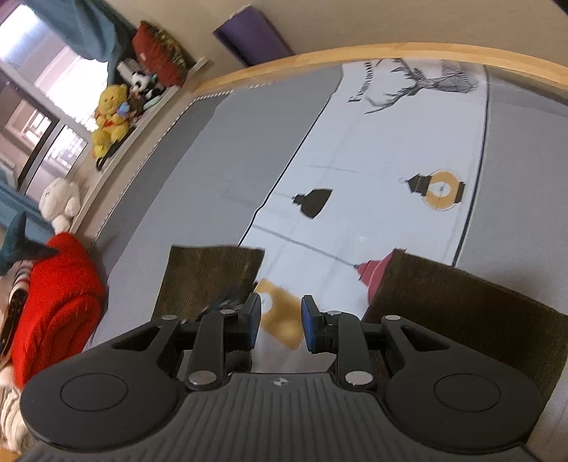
**How far off is the wooden headboard rail near (355,53) from pixel (419,422)? Round it.**
roughly 24 inches

**Estimate the camera's range to the wooden headboard rail near (355,53). Round it.**
roughly 18 inches

**Please give distance of pixel (121,54) from pixel (89,91). Round it.**
roughly 23 inches

**Is distance camera to pixel (168,171) smaller than 40 inches? True or false?**
true

**How far apart are pixel (278,26) and pixel (173,81) in real space, point to point? Round it.**
roughly 21 inches

**Which one's further back, pixel (89,91) or pixel (419,422)?**
pixel (89,91)

**I want the one farther from the camera, pixel (222,36) or pixel (121,54).**
pixel (121,54)

